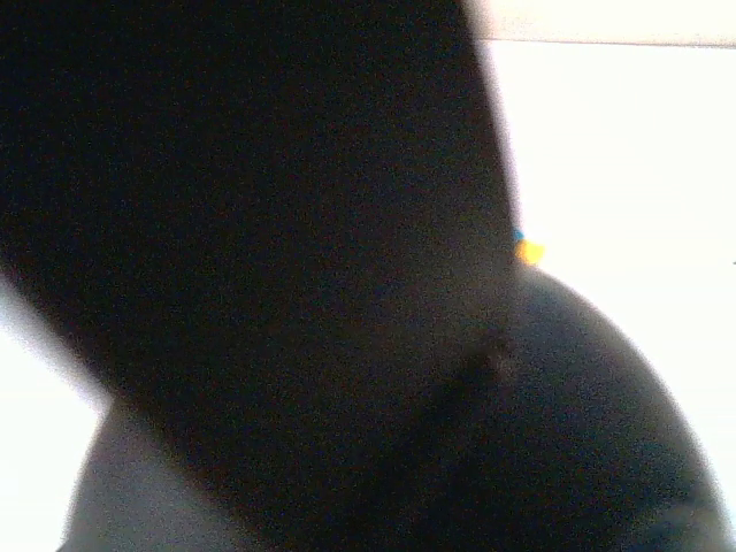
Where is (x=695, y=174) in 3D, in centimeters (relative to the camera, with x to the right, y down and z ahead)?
(24.1, -7.4, 32.7)

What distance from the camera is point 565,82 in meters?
0.395

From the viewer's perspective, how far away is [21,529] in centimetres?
26.8

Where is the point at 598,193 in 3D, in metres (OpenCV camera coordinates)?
(0.171, -0.061, 0.331)

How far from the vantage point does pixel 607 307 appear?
285 millimetres

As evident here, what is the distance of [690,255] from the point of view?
0.295 meters

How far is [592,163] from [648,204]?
51mm

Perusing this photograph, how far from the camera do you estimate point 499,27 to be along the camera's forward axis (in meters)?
0.434

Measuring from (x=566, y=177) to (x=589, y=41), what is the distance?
17.8cm

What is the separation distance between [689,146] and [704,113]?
0.040 metres

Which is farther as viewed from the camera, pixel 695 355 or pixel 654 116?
pixel 654 116

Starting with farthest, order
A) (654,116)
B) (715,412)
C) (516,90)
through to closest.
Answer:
(516,90) → (654,116) → (715,412)

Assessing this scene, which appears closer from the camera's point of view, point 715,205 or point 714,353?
point 714,353

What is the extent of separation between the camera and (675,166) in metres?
0.333

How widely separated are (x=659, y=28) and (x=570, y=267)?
26.9 centimetres

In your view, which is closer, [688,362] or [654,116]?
[688,362]

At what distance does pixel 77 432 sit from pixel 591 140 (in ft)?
1.411

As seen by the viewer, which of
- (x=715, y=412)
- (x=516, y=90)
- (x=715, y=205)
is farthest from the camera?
(x=516, y=90)

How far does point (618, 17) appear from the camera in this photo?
40.2cm

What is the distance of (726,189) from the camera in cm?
31.6

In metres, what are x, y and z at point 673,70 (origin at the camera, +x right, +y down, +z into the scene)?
(0.263, -0.176, 0.383)

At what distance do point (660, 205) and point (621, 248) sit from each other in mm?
49

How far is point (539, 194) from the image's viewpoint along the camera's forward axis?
0.338 m
